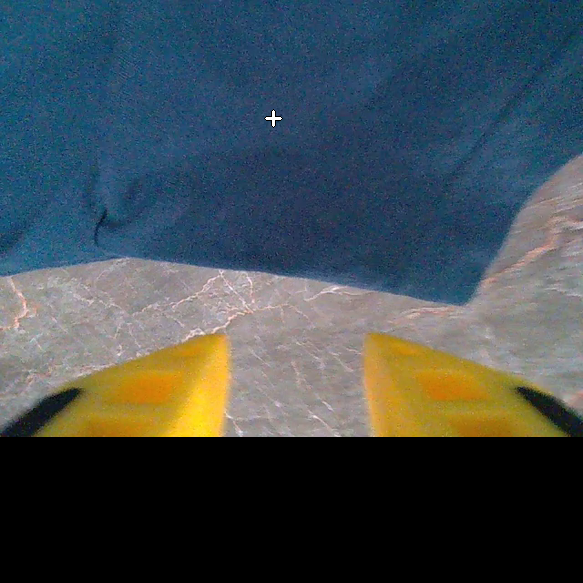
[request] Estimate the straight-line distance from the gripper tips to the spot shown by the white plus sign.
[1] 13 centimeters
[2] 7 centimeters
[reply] [2] 7 centimeters
